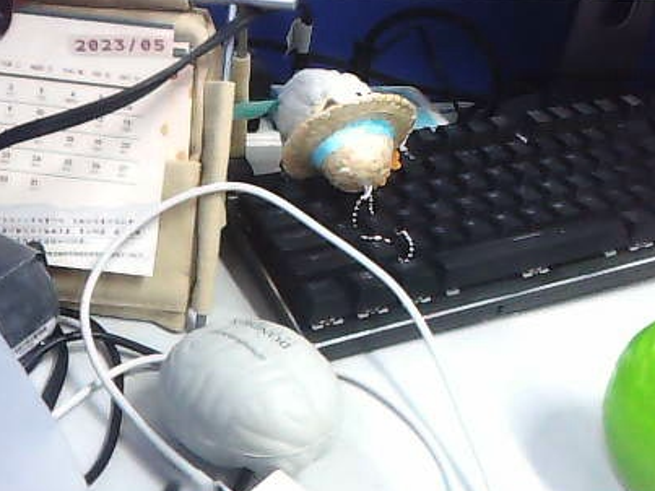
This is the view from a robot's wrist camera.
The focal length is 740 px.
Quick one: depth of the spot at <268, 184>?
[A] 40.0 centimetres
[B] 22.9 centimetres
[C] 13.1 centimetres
A
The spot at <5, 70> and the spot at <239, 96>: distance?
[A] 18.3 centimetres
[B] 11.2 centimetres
B
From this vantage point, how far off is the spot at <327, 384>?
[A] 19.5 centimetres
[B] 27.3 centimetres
B
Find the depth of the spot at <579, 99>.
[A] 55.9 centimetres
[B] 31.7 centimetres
A
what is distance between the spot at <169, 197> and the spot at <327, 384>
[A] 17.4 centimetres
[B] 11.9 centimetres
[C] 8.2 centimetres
B
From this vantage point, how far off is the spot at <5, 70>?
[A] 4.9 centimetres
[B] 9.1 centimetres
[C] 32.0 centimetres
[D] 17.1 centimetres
C
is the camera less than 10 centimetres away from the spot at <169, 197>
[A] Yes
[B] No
B
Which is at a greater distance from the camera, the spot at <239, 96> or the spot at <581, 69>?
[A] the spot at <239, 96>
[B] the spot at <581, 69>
B
